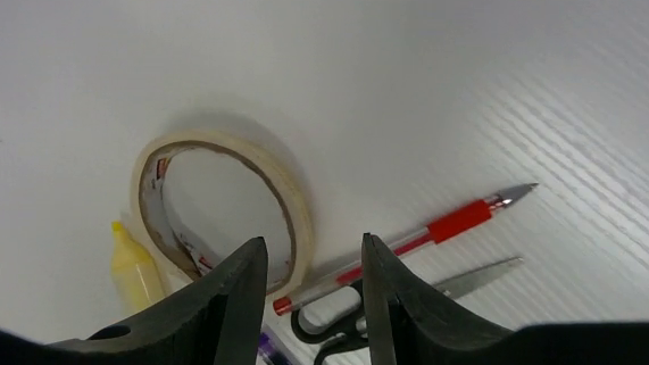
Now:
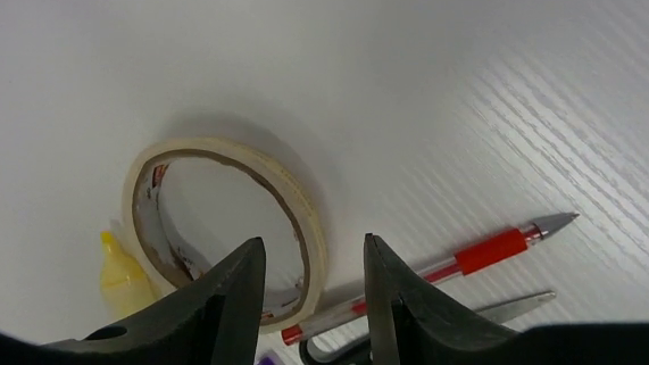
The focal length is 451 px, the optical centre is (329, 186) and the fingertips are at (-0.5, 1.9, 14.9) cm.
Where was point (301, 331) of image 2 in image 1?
[291, 301]
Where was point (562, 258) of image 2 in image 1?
[526, 226]
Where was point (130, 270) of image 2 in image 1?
[138, 254]
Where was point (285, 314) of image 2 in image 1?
[276, 286]
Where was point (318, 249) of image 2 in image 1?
[304, 226]
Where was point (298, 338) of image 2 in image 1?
[288, 308]
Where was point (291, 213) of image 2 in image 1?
[279, 195]
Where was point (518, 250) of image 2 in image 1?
[484, 219]
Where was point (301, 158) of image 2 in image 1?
[287, 147]
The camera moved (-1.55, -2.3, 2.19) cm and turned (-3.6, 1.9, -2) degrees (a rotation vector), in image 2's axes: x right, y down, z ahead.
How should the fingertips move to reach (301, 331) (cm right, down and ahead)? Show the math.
Same point in image 1: (291, 301)
Lens distortion: small
With the camera's turn undone = (291, 301) rotated by (3.6, -1.9, 2) degrees = (273, 270)
Parallax in y = 270 − 331 = -61 px
Pixels from centre = 270 − 186 = 84 px
Depth = (focal length × move down − pixels from centre × move ahead) ÷ parallax = (451 × (-2.3) − 84 × 2.19) ÷ (-61) = (-1037.3 − 183.96) ÷ (-61) = -1221.26 ÷ (-61) = 20.0 cm
Right of the camera = (x − centre x) × depth ÷ focal length = (301 − 329) × 20.0 ÷ 451 = -1.2 cm
Down from the camera = (y − centre y) × depth ÷ focal length = (331 − 186) × 20.0 ÷ 451 = 6.4 cm
From the fingertips = (right, down, depth) − fingertips = (-1.2, 6.4, 20.0) − (-0.5, 1.9, 14.9) = (-0.7, 4.5, 5.1) cm
Between the fingers? no
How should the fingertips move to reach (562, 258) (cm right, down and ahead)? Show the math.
Same point in image 1: (526, 226)
Lens distortion: small
With the camera's turn undone = (526, 226) rotated by (3.6, -1.9, 2) degrees = (507, 204)
Parallax in x = 507 − 562 = -55 px
Pixels from centre = 507 − 329 = 178 px
Depth = (focal length × move right − pixels from centre × move ahead) ÷ parallax = (451 × (-1.55) − 178 × 2.19) ÷ (-55) = (-699.05 − 389.82) ÷ (-55) = -1088.87 ÷ (-55) = 19.8 cm
Right of the camera = (x − centre x) × depth ÷ focal length = (562 − 329) × 19.8 ÷ 451 = 10.2 cm
Down from the camera = (y − centre y) × depth ÷ focal length = (258 − 186) × 19.8 ÷ 451 = 3.2 cm
From the fingertips = (right, down, depth) − fingertips = (10.2, 3.2, 19.8) − (-0.5, 1.9, 14.9) = (10.7, 1.3, 4.9) cm
Between the fingers? no
